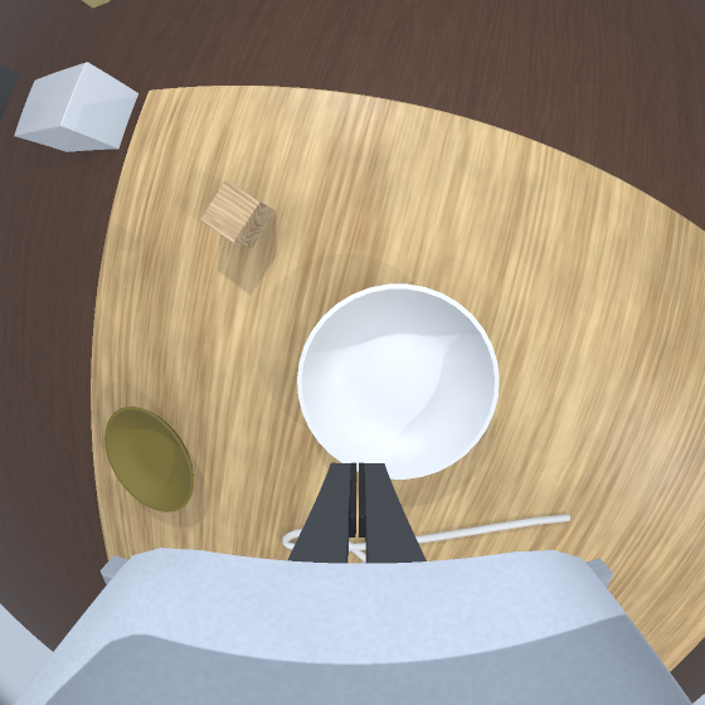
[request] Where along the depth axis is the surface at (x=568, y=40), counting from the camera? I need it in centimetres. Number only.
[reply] 68.7
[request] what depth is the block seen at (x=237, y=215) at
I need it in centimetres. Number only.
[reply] 21.0
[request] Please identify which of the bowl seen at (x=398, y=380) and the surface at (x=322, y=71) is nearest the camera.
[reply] bowl seen at (x=398, y=380)
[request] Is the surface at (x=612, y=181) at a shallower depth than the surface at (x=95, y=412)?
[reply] Yes.
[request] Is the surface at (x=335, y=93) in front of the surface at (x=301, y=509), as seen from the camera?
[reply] Yes.
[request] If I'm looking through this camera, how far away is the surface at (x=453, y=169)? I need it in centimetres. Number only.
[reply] 21.7
